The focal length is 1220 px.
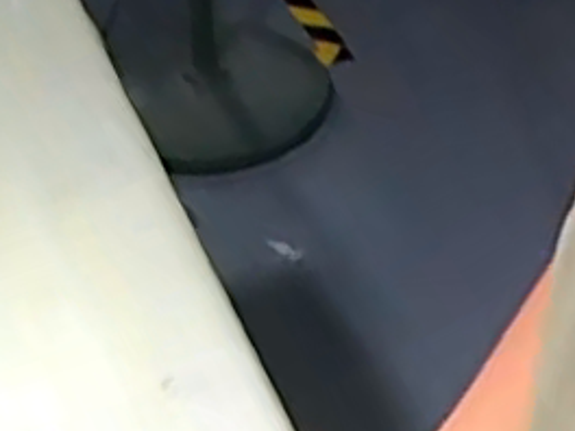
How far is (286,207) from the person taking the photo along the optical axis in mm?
1689

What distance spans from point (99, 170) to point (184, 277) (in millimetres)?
91

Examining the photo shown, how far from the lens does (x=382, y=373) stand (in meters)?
1.872

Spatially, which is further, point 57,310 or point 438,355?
point 438,355

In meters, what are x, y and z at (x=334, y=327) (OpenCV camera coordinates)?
(0.066, 0.163, 1.776)

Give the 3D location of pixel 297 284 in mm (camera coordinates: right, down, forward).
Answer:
(12, 95, 1687)

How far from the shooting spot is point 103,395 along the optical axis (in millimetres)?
575

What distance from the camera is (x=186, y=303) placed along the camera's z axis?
0.627 m

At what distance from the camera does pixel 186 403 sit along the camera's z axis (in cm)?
56.1

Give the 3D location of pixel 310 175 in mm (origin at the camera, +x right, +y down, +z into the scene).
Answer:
(31, -57, 1750)

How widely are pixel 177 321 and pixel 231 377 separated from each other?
0.180 feet

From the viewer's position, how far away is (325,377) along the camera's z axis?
1812 millimetres

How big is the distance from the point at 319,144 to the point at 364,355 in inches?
12.75

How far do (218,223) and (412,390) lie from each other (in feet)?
1.617

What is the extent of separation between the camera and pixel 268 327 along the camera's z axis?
5.645 feet

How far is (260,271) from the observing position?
64.34 inches

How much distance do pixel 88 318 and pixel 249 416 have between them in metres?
0.114

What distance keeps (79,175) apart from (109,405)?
16.5 centimetres

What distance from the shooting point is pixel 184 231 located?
2.194 ft
